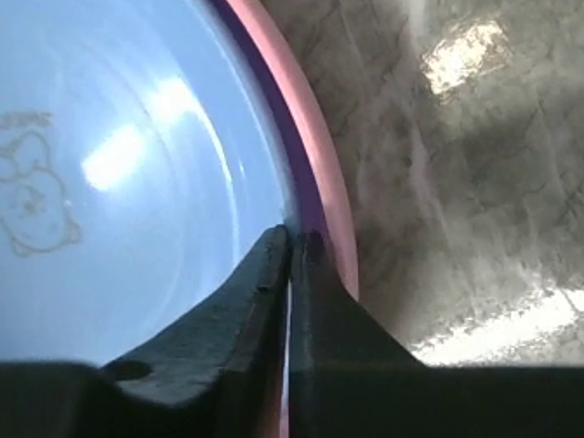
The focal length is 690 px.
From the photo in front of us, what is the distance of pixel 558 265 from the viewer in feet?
0.48

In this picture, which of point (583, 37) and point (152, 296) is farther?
point (152, 296)

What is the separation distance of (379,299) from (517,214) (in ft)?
0.15

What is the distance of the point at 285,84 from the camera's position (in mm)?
137

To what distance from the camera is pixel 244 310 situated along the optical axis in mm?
99

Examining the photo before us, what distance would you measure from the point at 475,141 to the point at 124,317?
10.0 centimetres

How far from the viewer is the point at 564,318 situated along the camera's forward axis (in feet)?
0.50

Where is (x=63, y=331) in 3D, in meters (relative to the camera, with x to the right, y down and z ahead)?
(-0.062, 0.030, 0.189)

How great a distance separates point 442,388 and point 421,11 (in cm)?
12.5

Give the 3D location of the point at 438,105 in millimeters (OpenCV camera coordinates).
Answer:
(33, -25, 150)

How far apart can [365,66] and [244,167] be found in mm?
38

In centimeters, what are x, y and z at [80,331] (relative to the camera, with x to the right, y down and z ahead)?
(-5.7, 3.0, 18.8)

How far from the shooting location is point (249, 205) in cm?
15.2

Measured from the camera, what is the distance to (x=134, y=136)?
159mm

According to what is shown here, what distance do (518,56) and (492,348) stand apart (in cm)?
7.0

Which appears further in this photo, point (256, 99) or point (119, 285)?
point (119, 285)

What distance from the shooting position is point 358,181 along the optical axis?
0.17 meters

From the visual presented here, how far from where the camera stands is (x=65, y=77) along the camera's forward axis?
16.1cm

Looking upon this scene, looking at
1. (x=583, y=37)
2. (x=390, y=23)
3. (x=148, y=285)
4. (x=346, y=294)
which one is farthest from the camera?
(x=148, y=285)

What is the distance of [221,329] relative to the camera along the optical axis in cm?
9.2

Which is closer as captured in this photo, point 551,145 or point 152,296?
point 551,145

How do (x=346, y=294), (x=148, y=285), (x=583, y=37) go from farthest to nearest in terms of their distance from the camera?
(x=148, y=285) > (x=583, y=37) > (x=346, y=294)

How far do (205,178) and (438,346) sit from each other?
7.2cm
